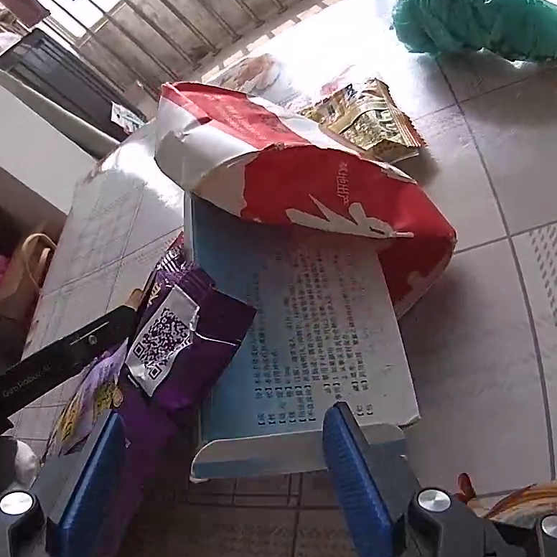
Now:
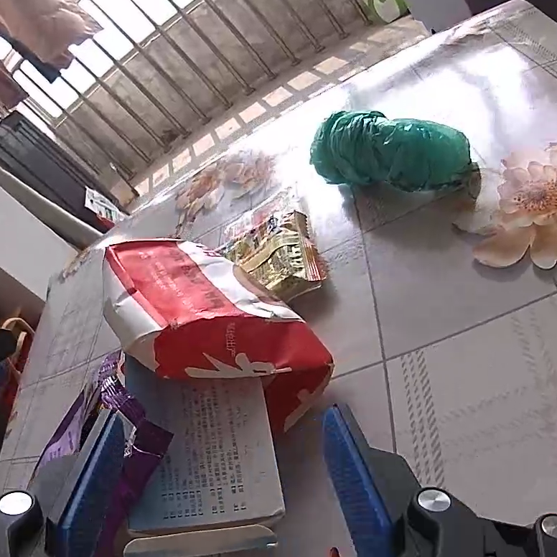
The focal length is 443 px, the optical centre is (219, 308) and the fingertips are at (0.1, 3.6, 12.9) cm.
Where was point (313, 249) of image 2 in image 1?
[404, 116]
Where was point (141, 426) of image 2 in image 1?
[209, 303]
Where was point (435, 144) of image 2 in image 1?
[539, 11]
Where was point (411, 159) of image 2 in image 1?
[514, 23]
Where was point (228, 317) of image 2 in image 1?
[341, 153]
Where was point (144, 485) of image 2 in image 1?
[213, 386]
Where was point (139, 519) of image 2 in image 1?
[219, 425]
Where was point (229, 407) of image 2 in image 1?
[340, 275]
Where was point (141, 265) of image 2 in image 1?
[209, 105]
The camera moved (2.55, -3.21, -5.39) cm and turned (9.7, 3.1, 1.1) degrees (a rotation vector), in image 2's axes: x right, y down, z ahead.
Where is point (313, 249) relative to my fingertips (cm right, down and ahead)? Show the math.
Match in image 1: (404, 116)
Lens distortion: too large to triangulate
Depth ~ 29.3 cm
Right of the camera = (x - centre x) * depth / focal length = (313 - 219) * 29.3 / 443 = 6.2 cm
Down from the camera = (y - centre y) * depth / focal length = (249 - 308) * 29.3 / 443 = -3.9 cm
From the fingertips = (right, down, depth) - fingertips = (6.2, -3.9, 29.3) - (0.1, 3.6, 12.9) = (6.1, -7.5, 16.4) cm
Between the fingers? no
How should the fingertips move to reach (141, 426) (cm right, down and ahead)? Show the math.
Match in image 1: (209, 303)
Lens distortion: too large to triangulate
Depth ~ 19.5 cm
Right of the camera ~ -3.6 cm
Down from the camera ~ 5.4 cm
From the fingertips = (right, down, depth) - fingertips = (-3.6, 5.4, 19.5) - (0.1, 3.6, 12.9) = (-3.7, 1.8, 6.6) cm
Between the fingers? no
